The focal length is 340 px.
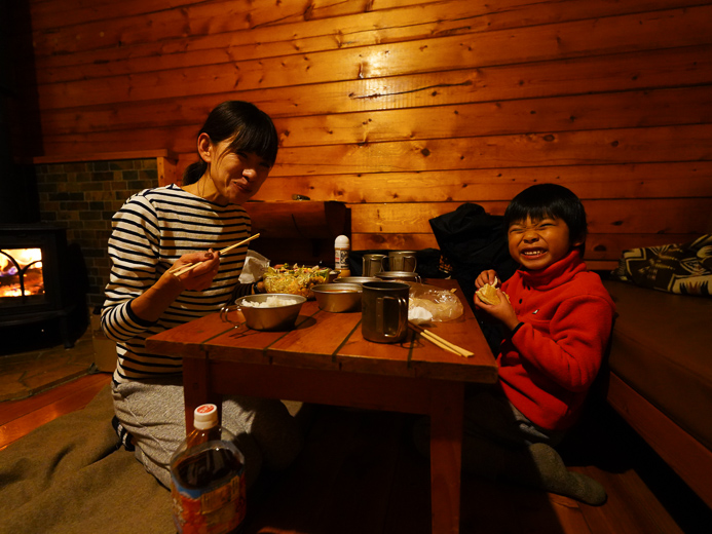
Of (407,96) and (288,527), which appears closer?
(288,527)

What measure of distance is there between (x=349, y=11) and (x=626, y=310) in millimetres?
2579

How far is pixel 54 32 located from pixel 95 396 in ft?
10.9

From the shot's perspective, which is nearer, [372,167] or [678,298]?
[678,298]

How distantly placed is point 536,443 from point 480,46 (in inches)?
93.6

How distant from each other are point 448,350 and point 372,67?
2.40 m

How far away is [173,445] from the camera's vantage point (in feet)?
3.56

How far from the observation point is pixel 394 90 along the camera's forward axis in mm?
2454

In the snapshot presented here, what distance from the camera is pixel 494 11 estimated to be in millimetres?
2251

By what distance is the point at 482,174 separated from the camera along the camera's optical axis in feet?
7.74

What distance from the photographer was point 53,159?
3037 millimetres

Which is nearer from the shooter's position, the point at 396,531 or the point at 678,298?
the point at 396,531

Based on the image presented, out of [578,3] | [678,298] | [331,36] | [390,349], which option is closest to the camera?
[390,349]

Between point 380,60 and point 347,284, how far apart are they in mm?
2022

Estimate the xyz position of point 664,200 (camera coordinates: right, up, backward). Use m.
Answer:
(1.94, 0.42, -2.13)

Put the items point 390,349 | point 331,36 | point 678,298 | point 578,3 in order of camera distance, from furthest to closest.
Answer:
point 331,36 → point 578,3 → point 678,298 → point 390,349

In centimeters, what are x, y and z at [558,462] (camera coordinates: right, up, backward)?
(72, -70, -121)

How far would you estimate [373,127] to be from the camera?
2512mm

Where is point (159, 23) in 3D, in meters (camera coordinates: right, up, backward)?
(-1.62, 2.02, -2.85)

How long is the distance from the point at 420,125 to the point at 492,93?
0.51m

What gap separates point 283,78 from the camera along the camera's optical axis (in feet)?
8.70

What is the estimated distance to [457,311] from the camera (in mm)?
1015

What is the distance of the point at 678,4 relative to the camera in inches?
79.3
